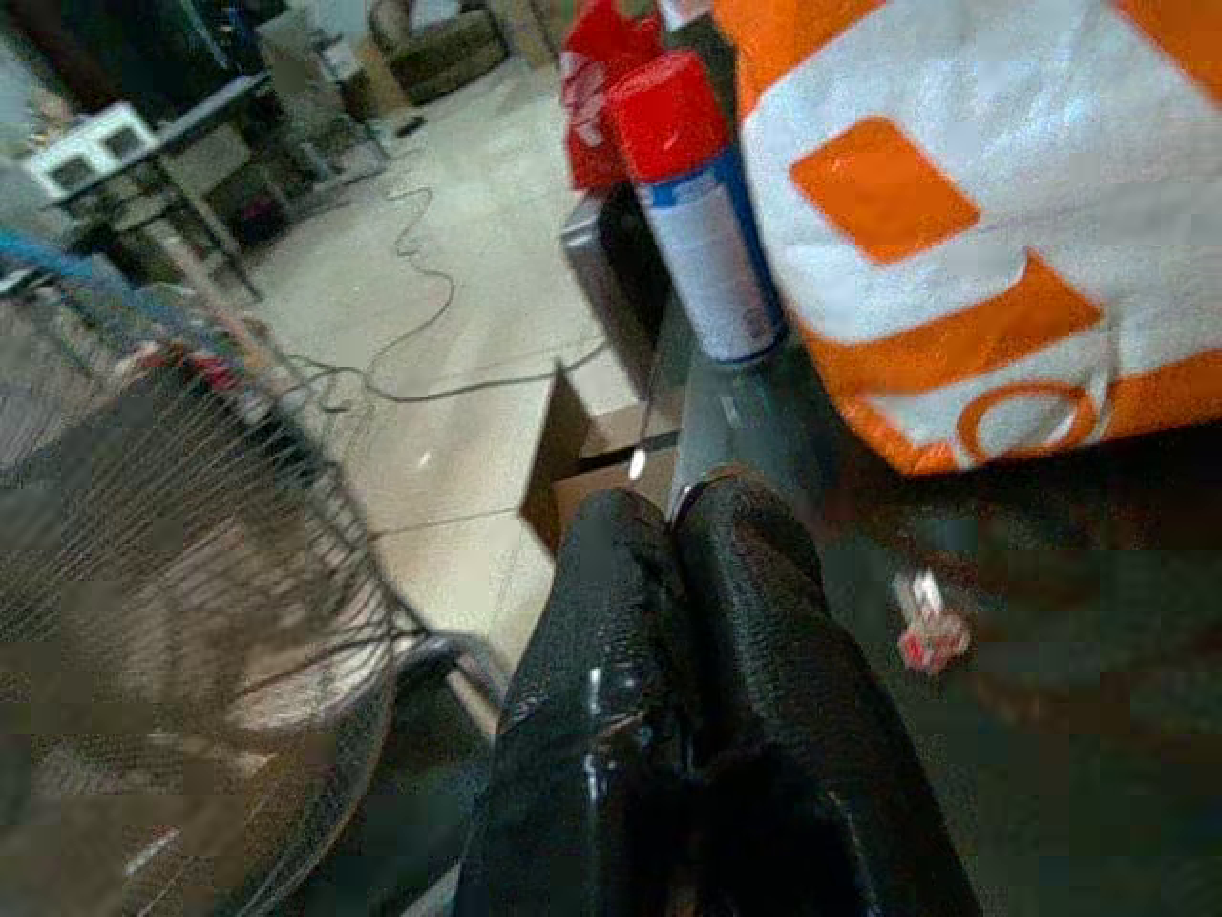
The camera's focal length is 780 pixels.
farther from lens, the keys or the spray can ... The spray can.
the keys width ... 2.3 cm.
